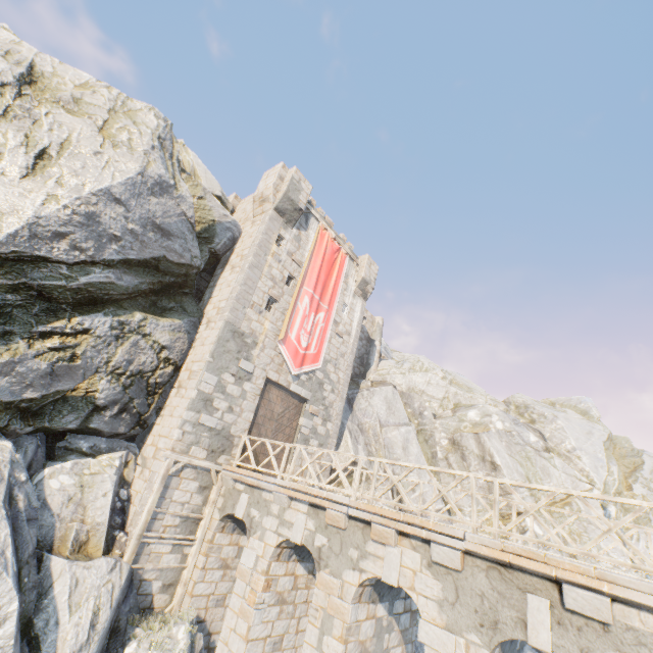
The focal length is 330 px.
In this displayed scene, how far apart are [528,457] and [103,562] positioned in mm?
24055

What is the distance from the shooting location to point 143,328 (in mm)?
12094

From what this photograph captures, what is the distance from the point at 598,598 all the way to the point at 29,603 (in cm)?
1177

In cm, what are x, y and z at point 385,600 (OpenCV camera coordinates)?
(161, 754, 898)

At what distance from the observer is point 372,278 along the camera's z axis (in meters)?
22.3

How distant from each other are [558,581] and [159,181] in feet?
52.3

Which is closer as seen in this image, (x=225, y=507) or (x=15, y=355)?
(x=15, y=355)

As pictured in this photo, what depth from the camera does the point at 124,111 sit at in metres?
13.1

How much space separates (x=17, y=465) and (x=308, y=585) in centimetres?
926

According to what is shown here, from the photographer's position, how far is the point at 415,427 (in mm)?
24344

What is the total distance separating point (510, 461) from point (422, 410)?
21.7 ft

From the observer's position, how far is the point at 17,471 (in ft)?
27.6

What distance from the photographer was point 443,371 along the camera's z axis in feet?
101

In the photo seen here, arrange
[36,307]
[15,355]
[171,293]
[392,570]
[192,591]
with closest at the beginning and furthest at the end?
[392,570] < [15,355] < [36,307] < [192,591] < [171,293]

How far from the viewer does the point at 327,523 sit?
9.21 metres

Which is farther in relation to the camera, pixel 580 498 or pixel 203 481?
pixel 203 481

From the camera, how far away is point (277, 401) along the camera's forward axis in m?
15.5

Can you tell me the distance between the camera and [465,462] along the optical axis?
22.5 m

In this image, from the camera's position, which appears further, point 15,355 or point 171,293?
point 171,293

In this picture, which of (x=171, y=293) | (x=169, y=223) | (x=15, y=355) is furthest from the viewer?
(x=171, y=293)

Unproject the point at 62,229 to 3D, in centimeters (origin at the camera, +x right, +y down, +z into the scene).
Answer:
(-746, -276, 923)

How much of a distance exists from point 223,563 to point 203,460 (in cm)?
371

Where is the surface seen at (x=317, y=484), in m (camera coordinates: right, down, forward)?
(-0.26, 4.70, 9.73)
